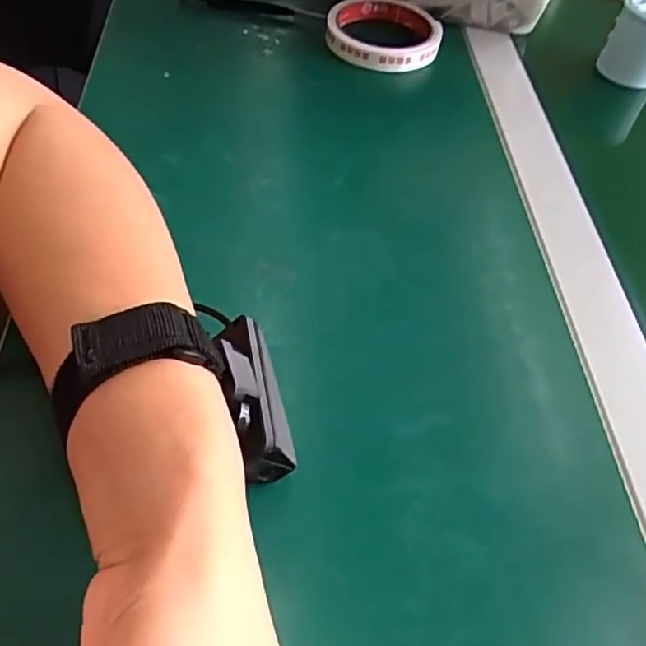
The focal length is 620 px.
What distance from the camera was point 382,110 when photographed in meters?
0.488

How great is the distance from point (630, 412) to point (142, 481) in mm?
386

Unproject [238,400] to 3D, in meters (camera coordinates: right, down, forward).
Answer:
(-0.034, 0.031, 0.242)

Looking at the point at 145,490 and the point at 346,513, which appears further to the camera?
the point at 346,513

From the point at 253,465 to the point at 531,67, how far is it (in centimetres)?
48.6

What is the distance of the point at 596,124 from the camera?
58.7 cm

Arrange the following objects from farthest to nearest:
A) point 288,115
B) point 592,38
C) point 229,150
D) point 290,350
point 592,38 > point 288,115 > point 229,150 > point 290,350

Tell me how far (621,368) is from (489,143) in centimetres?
18.7

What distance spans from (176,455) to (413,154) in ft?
1.049

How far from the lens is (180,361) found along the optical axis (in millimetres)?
220

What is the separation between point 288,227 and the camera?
0.383m

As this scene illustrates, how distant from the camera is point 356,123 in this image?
463 millimetres

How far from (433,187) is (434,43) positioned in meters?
0.162

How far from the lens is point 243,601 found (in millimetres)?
169

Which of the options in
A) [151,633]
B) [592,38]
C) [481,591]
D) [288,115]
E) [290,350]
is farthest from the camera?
[592,38]

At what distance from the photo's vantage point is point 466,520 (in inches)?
10.51

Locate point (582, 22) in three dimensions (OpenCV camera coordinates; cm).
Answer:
(21.3, -24.8, 55.5)

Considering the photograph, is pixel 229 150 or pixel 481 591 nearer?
pixel 481 591

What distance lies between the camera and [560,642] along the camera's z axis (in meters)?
0.242

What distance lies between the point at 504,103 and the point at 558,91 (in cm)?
9.2

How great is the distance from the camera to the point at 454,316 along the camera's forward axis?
349 millimetres

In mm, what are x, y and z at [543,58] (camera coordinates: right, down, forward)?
(191, -229, 578)

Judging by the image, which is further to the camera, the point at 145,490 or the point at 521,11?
the point at 521,11
